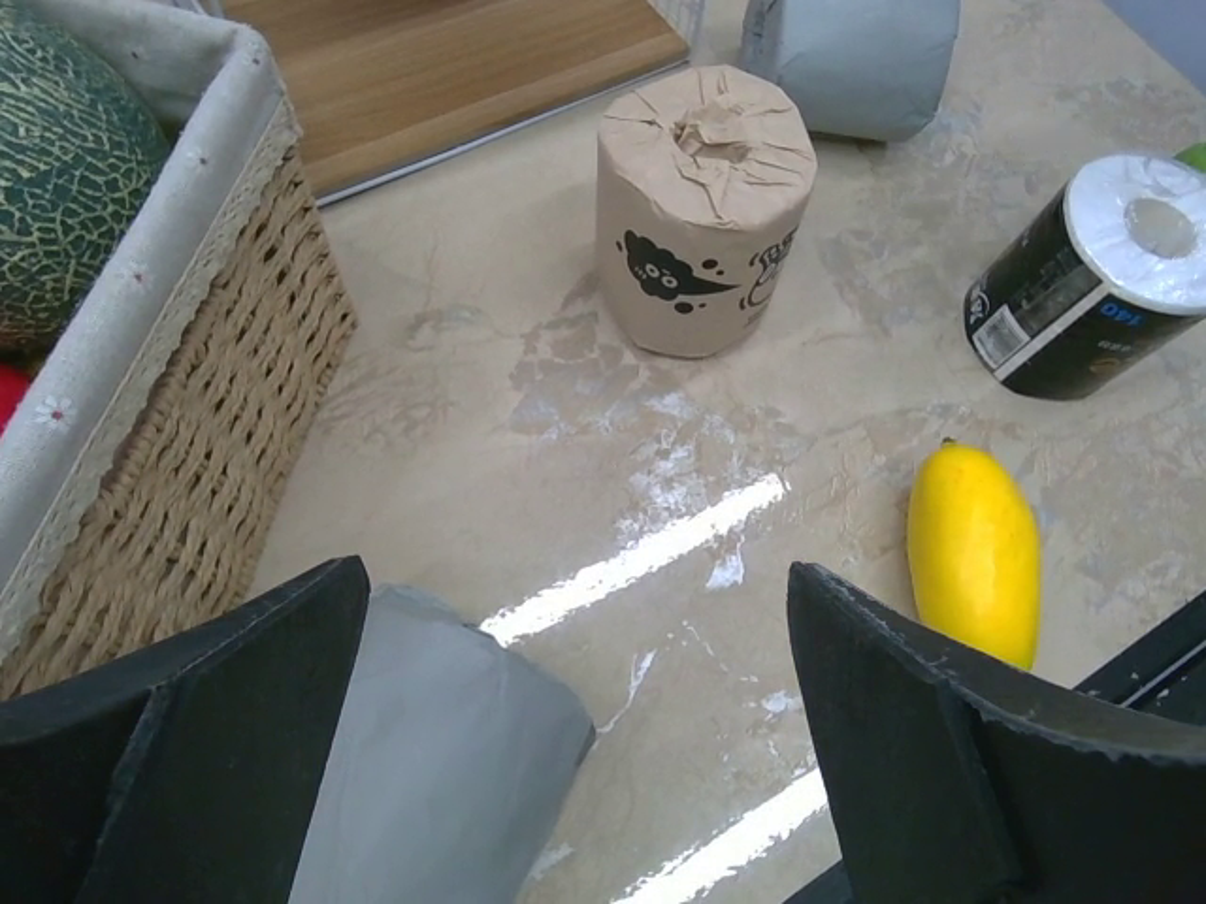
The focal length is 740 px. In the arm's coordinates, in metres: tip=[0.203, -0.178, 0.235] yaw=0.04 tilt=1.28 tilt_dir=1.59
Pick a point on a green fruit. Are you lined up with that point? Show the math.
Green fruit: pixel (85, 149)
Spot straight below the gripper: (559, 679)
Offset right in the picture ≈ -0.156 m
Offset up in the picture ≈ 0.146 m
Picture right, in the arm's axes = (cos(yaw), sin(yaw)) = (cos(0.04), sin(0.04)) = (0.999, 0.040)
Picture up, in the arm's axes = (-sin(yaw), cos(yaw)) = (-0.040, 0.999)
Move = offset right × picture right + offset up × picture up = -0.156 × (0.999, 0.040) + 0.146 × (-0.040, 0.999) = (-0.162, 0.140) m
Goal = tip + move = (0.203, -0.178) + (-0.162, 0.140) = (0.041, -0.038) m
Length of the move = √((-0.162)² + 0.140²) = 0.214 m
Lined up (within 0.02 m)? 0.214 ≥ 0.02, so no
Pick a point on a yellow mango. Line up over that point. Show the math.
Yellow mango: pixel (973, 532)
Spot straight below the gripper: (559, 679)
Offset right in the picture ≈ 0.196 m
Offset up in the picture ≈ 0.074 m
Picture right, in the arm's axes = (cos(yaw), sin(yaw)) = (cos(0.04), sin(0.04)) = (0.999, 0.040)
Picture up, in the arm's axes = (-sin(yaw), cos(yaw)) = (-0.040, 0.999)
Move = offset right × picture right + offset up × picture up = 0.196 × (0.999, 0.040) + 0.074 × (-0.040, 0.999) = (0.193, 0.082) m
Goal = tip + move = (0.203, -0.178) + (0.193, 0.082) = (0.396, -0.096) m
Length of the move = √(0.193² + 0.082²) = 0.210 m
Lined up before the move (within 0.02 m)? 0.210 ≥ 0.02, so no
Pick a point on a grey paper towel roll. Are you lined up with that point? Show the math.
Grey paper towel roll: pixel (860, 64)
Spot straight below the gripper: (559, 679)
Offset right in the picture ≈ 0.172 m
Offset up in the picture ≈ 0.360 m
Picture right, in the arm's axes = (cos(yaw), sin(yaw)) = (cos(0.04), sin(0.04)) = (0.999, 0.040)
Picture up, in the arm's axes = (-sin(yaw), cos(yaw)) = (-0.040, 0.999)
Move = offset right × picture right + offset up × picture up = 0.172 × (0.999, 0.040) + 0.360 × (-0.040, 0.999) = (0.157, 0.367) m
Goal = tip + move = (0.203, -0.178) + (0.157, 0.367) = (0.360, 0.189) m
Length of the move = √(0.157² + 0.367²) = 0.399 m
Lined up (within 0.02 m)? 0.399 ≥ 0.02, so no
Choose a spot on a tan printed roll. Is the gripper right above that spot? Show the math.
Tan printed roll: pixel (705, 151)
Spot straight below the gripper: (559, 679)
Offset right in the picture ≈ 0.062 m
Offset up in the picture ≈ 0.238 m
Picture right, in the arm's axes = (cos(yaw), sin(yaw)) = (cos(0.04), sin(0.04)) = (0.999, 0.040)
Picture up, in the arm's axes = (-sin(yaw), cos(yaw)) = (-0.040, 0.999)
Move = offset right × picture right + offset up × picture up = 0.062 × (0.999, 0.040) + 0.238 × (-0.040, 0.999) = (0.052, 0.240) m
Goal = tip + move = (0.203, -0.178) + (0.052, 0.240) = (0.255, 0.062) m
Length of the move = √(0.052² + 0.240²) = 0.246 m
Lined up (within 0.02 m)? 0.246 ≥ 0.02, so no
